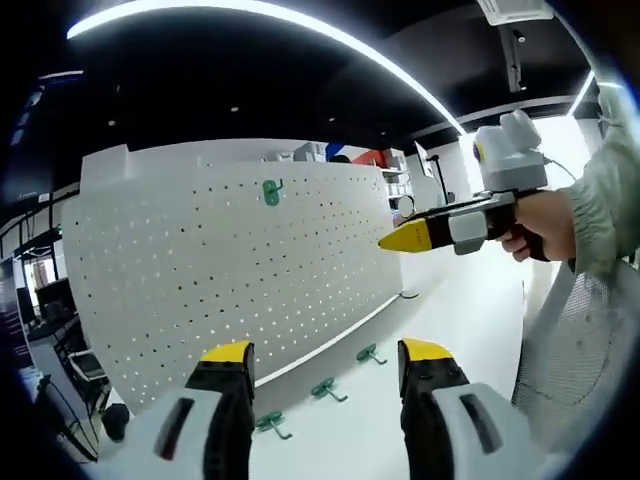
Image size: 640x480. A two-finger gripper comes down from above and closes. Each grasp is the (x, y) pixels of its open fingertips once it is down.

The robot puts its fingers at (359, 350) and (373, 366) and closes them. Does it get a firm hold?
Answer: Yes

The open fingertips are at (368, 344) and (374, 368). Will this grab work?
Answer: Yes

